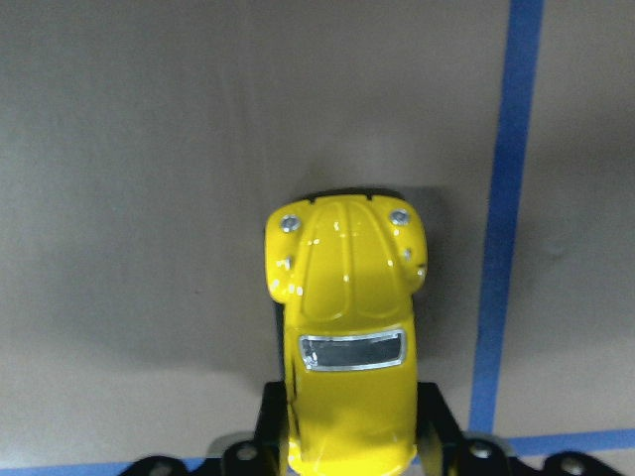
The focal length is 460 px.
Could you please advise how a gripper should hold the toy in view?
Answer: Grip it gently by both sides of its body, keeping it level and avoiding too much squeezing force.
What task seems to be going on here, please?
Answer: Picking up or placing a toy car
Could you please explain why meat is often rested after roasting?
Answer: Resting lets the juices redistribute and thicken, so less is lost when the meat is sliced.
For this image, determine the depth of the car seen at (x=345, y=326). Measure in millimetres. Tell me briefly.
Answer: 131 mm from the camera.
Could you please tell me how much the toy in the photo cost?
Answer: I'm sorry, but I can't tell its price from the photo.
Range to the spot at pixel (x=323, y=304) (millimetres)? Answer in a sentence.
Answer: That's 132 mm.
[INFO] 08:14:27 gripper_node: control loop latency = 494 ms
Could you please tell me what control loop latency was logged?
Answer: The logged control loop latency was 494 ms.
